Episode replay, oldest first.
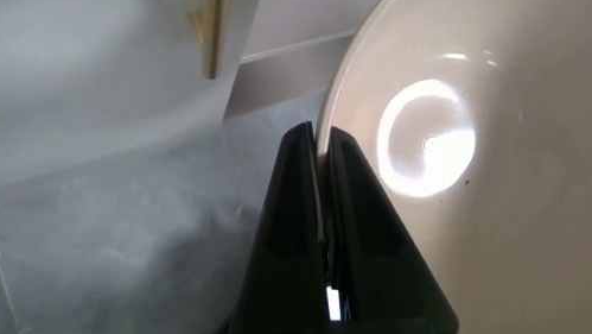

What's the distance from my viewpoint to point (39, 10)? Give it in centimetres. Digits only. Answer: 16.3
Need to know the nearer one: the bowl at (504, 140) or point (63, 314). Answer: bowl at (504, 140)
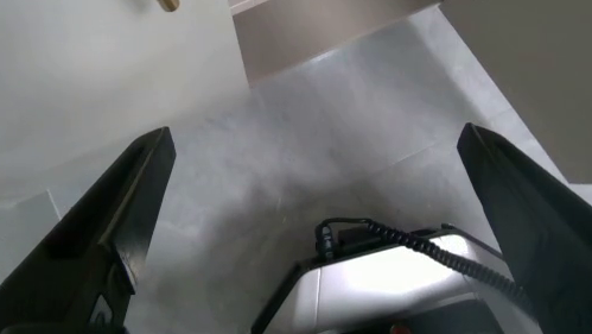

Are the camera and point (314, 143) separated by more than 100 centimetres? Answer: No.
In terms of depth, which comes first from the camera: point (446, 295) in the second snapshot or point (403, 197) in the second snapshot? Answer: point (446, 295) in the second snapshot
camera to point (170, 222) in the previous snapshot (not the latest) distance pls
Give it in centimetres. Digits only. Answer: 71.6
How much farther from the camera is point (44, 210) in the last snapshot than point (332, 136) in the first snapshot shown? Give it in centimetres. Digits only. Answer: 54.1
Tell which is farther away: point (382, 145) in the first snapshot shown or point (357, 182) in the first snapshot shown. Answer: point (382, 145) in the first snapshot shown
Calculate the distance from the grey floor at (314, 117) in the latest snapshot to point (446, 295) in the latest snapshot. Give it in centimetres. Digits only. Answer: 38.5
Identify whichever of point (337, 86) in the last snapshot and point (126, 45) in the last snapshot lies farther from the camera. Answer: point (337, 86) in the last snapshot
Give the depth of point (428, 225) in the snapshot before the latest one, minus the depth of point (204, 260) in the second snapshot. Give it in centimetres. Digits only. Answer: -56.1
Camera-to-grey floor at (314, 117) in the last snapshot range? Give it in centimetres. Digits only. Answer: 75.2
